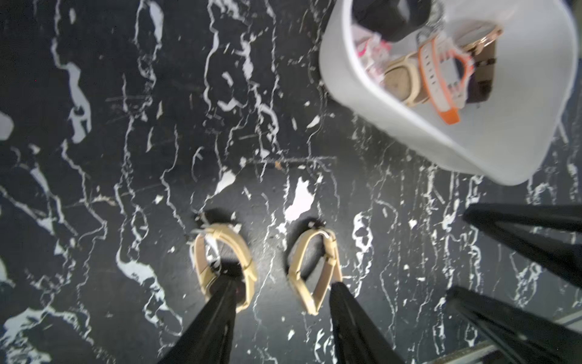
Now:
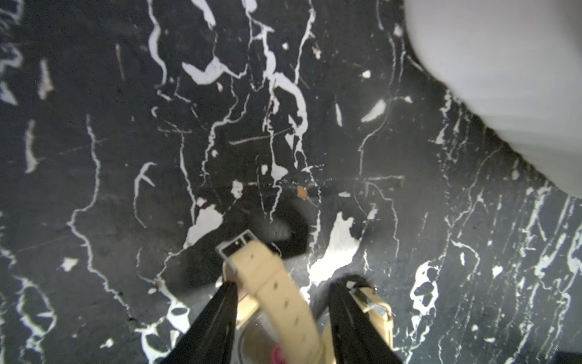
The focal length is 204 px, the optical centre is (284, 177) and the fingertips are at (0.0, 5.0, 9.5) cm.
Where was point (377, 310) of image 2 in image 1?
[324, 234]
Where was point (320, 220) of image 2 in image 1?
[288, 181]
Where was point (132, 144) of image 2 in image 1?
[193, 138]
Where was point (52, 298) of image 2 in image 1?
[148, 218]
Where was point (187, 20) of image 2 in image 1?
[220, 83]
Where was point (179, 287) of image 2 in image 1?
[211, 217]
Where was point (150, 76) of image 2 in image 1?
[203, 107]
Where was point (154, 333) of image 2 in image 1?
[196, 246]
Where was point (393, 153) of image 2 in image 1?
[327, 144]
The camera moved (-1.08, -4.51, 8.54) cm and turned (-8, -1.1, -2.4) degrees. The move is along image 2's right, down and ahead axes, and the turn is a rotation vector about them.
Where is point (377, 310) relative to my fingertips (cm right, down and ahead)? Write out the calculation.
In image 1: (324, 234)
Lens distortion: small
Without the rotation = (324, 234) rotated by (8, 1.1, 2.4) degrees = (325, 206)
Disparity in y = 206 − 310 = -104 px
Pixels from centre = 206 − 177 = 29 px
Depth = (focal length × move down − pixels from centre × move ahead) ÷ disparity = (204 × (-4.51) − 29 × 8.54) ÷ (-104) = (-920.04 − 247.66) ÷ (-104) = -1167.7 ÷ (-104) = 11.2 cm
Right of the camera ≈ 5.1 cm
Down from the camera ≈ 6.9 cm
From the fingertips = (right, down, depth) − fingertips = (5.1, 6.9, 11.2) − (0.0, 5.0, 9.5) = (5.1, 1.9, 1.7) cm
Would the fingertips close on that exact spot? no
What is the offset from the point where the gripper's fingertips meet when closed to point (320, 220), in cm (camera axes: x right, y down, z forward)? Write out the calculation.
In image 1: (288, 181)
Lens distortion: small
Without the rotation = (288, 181) rotated by (8, 1.1, 2.4) degrees = (292, 153)
Disparity in y = 153 − 220 = -67 px
Pixels from centre = 153 − 177 = -24 px
Depth = (focal length × move down − pixels from centre × move ahead) ÷ disparity = (204 × (-4.51) − (-24) × 8.54) ÷ (-67) = (-920.04 − (-204.96)) ÷ (-67) = -715.08 ÷ (-67) = 10.7 cm
Right of the camera ≈ 1.9 cm
Down from the camera ≈ 2.1 cm
From the fingertips = (right, down, depth) − fingertips = (1.9, 2.1, 10.7) − (0.0, 5.0, 9.5) = (1.9, -2.9, 1.2) cm
Would the fingertips close on that exact spot? no
